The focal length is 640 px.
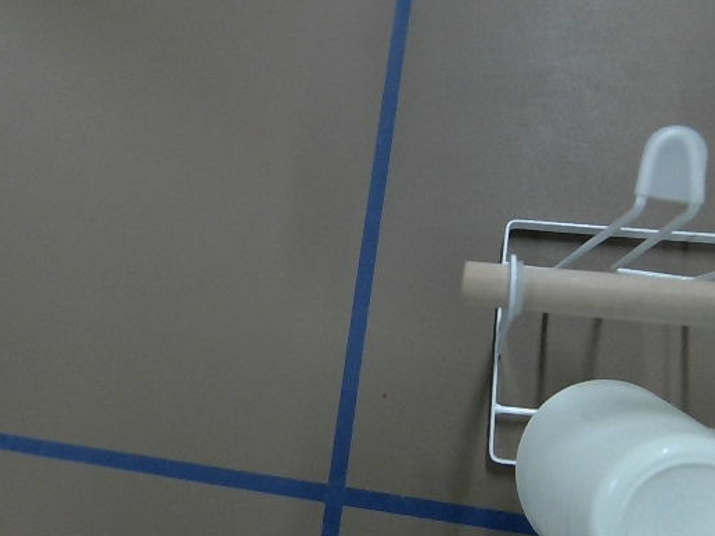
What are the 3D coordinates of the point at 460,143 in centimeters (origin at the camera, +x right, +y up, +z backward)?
(6.2, 7.5, -38.3)

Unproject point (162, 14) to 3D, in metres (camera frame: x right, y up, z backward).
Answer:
(-0.134, 0.175, -0.446)

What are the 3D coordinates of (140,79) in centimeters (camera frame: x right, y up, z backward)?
(-14.6, 12.7, -43.9)

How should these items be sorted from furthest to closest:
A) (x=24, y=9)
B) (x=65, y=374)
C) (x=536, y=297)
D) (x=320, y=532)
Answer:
(x=24, y=9)
(x=65, y=374)
(x=320, y=532)
(x=536, y=297)

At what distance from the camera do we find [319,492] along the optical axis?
359mm

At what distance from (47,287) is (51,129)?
0.361ft

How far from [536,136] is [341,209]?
0.124 metres

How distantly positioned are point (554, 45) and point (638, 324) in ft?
0.573

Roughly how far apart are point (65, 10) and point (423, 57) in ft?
0.860

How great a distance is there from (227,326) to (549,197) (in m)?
0.205

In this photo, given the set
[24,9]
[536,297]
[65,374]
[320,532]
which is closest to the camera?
[536,297]

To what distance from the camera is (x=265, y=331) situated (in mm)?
385

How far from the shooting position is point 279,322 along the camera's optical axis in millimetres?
384

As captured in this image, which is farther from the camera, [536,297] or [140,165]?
[140,165]

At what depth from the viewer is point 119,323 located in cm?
40.6

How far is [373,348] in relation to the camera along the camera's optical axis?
1.210 ft

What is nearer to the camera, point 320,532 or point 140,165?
point 320,532

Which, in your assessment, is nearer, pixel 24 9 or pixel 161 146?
pixel 161 146

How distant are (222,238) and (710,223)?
0.284 meters

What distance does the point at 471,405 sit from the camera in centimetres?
35.0

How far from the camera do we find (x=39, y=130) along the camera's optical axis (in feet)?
1.469

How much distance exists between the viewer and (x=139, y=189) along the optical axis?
42.2cm

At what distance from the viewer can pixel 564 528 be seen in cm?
20.1
